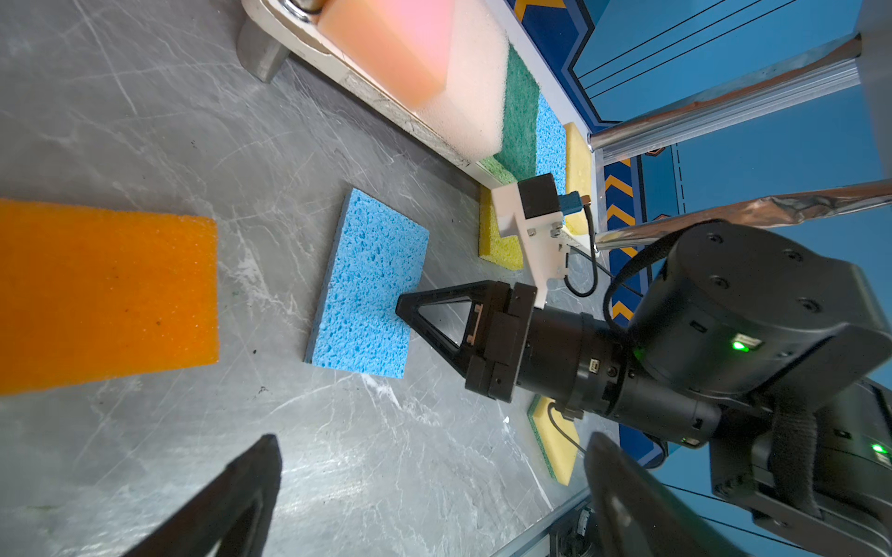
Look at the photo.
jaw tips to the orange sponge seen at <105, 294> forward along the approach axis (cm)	5.5
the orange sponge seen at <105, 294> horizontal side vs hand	left
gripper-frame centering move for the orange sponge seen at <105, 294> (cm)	left 13.8 and up 2.1
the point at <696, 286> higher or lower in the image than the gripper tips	higher
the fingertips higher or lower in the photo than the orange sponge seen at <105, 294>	lower
